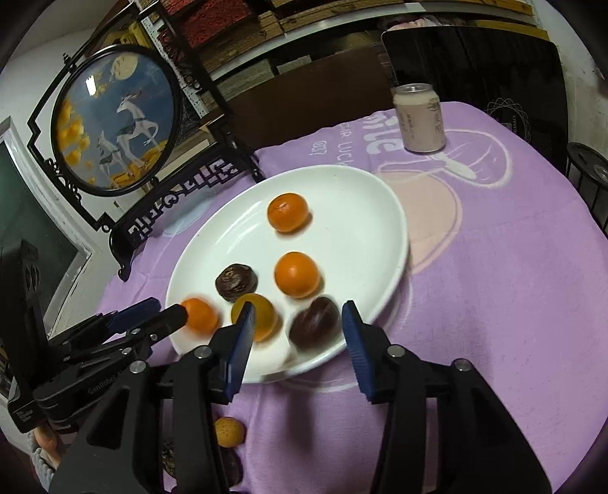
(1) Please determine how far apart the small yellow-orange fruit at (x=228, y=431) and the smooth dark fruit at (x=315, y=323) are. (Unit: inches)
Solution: 4 inches
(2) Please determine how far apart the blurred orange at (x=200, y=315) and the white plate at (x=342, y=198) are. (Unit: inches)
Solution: 7 inches
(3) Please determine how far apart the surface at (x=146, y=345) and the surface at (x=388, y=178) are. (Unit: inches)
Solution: 11 inches
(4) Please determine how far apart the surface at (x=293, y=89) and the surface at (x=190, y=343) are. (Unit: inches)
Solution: 40 inches
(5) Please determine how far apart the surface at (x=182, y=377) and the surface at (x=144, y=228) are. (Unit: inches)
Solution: 20 inches
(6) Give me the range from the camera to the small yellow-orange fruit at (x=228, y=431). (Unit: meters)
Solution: 0.12 meters
